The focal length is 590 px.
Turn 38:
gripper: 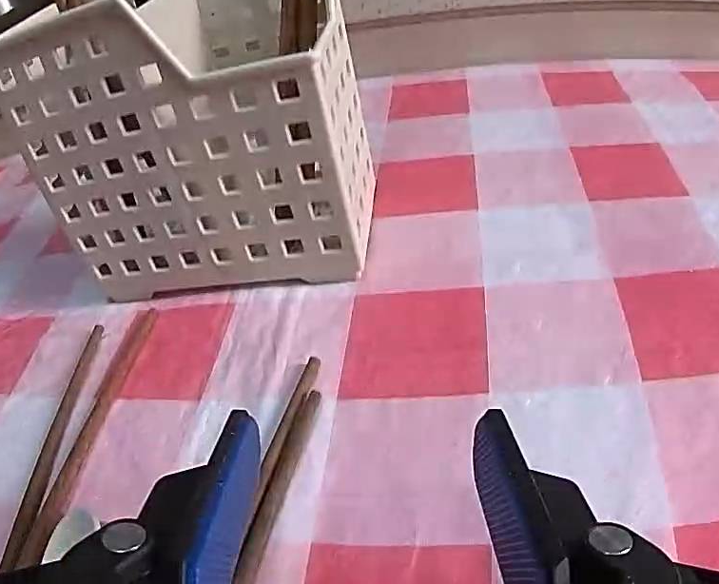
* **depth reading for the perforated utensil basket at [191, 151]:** 0.23 m
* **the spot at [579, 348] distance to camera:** 0.21 m
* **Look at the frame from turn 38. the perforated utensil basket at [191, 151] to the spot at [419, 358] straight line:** 0.12 m
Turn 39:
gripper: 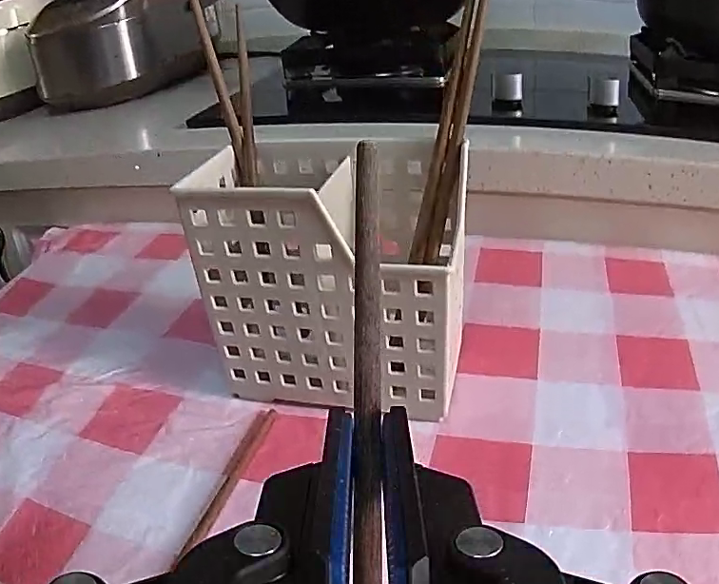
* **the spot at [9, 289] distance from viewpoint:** 0.54 m
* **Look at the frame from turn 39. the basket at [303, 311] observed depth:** 0.32 m
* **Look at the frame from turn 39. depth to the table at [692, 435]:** 0.31 m
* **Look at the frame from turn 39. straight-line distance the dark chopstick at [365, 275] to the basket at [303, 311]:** 0.17 m
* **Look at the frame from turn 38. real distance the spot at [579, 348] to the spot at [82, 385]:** 0.22 m
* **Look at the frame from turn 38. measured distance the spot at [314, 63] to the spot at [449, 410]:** 0.13 m
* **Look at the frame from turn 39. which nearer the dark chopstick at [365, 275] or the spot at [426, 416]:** the dark chopstick at [365, 275]
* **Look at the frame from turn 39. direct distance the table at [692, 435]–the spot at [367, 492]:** 0.28 m
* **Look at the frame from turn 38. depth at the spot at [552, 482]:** 0.09 m
